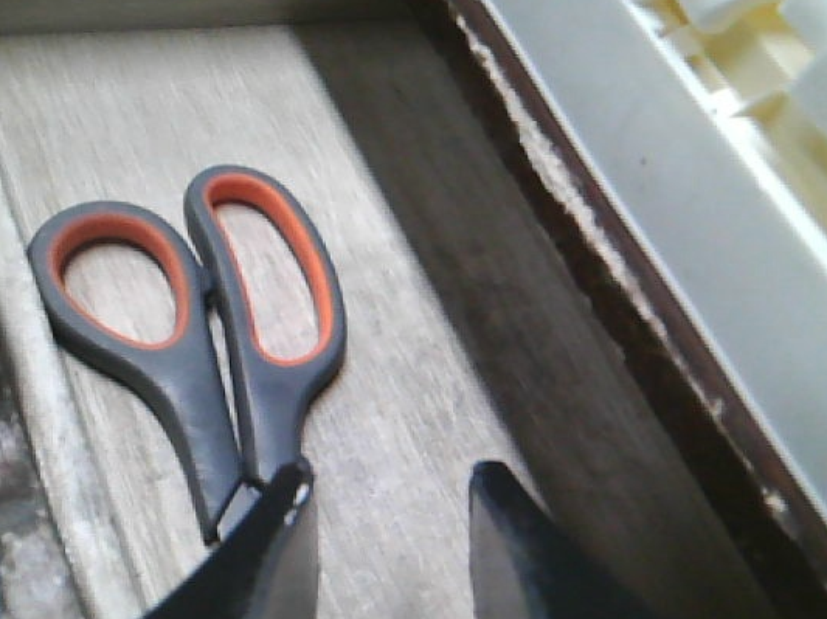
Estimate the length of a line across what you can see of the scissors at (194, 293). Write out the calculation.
Actual span ≈ 7.7 cm
Opposite edges: (131, 206), (299, 437)
Span in the image = √((299 - 131)² + (437 - 206)²) = 286 px
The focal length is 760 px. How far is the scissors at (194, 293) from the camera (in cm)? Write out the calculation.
Distance = focal length × actual span / span in the image = 760 × 7.7 / 286 = 20.5 cm
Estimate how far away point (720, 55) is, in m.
0.139
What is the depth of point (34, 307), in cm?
14.4
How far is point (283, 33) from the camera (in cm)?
27.9
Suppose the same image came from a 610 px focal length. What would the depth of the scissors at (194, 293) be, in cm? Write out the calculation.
Distance = focal length × actual span / span in the image = 610 × 7.7 / 286 = 16.4 cm
